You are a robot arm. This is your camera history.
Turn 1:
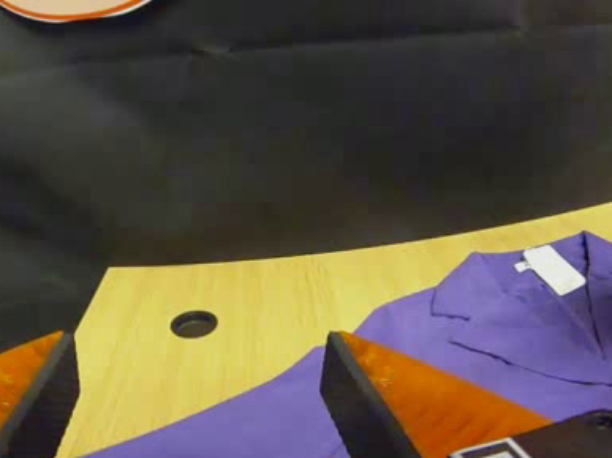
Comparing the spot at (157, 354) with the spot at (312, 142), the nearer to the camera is the spot at (157, 354).
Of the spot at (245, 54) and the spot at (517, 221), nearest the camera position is the spot at (245, 54).
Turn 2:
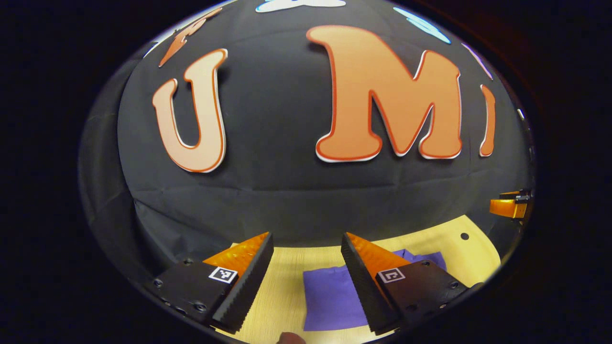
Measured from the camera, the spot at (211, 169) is 32.1 cm away.
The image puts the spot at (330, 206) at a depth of 36.9 cm.
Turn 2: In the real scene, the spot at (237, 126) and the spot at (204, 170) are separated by 16.4 cm, point to point.
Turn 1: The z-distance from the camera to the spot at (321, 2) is 49.3 cm.
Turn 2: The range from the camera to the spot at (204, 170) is 32.4 cm.
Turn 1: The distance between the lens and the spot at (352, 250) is 72.4 cm.
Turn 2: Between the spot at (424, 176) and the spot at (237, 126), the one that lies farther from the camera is the spot at (424, 176).
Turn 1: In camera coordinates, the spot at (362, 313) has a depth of 59.0 cm.
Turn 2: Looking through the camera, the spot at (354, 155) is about 27.9 cm away.
